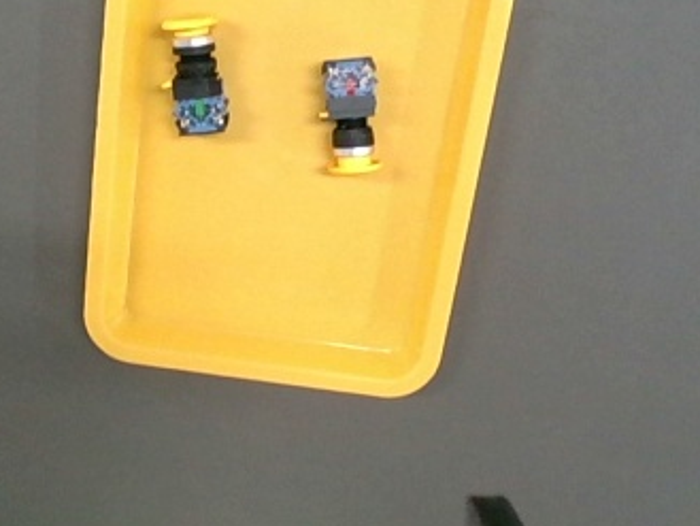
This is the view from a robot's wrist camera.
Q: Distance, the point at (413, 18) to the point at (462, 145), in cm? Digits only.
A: 9.4
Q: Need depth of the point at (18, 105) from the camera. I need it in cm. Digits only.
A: 56.7
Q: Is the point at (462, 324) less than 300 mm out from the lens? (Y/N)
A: N
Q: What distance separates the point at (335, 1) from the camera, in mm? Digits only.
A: 560
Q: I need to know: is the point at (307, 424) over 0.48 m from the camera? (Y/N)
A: Y
